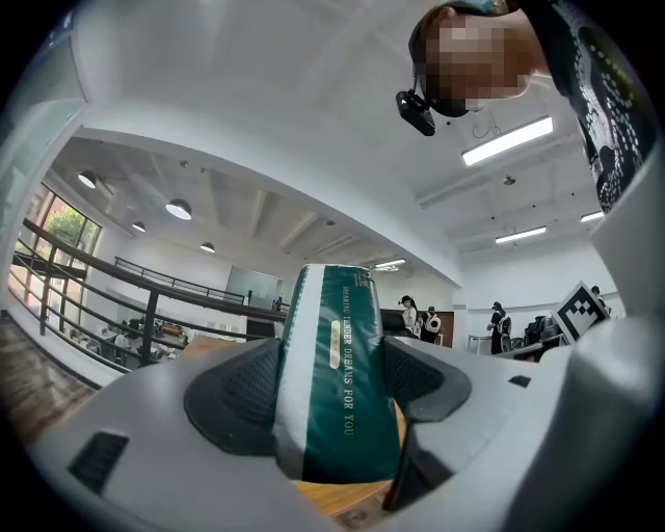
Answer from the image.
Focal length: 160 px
additional distance point (x=250, y=214) beyond point (x=337, y=200) = 3.01m
depth order point (x=446, y=272) vs point (x=258, y=207) - farther = Point (x=258, y=207)
straight-line distance point (x=289, y=137) to point (x=250, y=214) = 3.89m
point (x=446, y=272) ↔ point (x=475, y=281) distance = 1.58m
camera depth of point (x=452, y=187) = 2.33m
point (x=337, y=200) → point (x=258, y=207) length = 3.55m
point (x=289, y=137) camera distance = 1.51m
distance from camera to point (x=475, y=281) = 3.60m
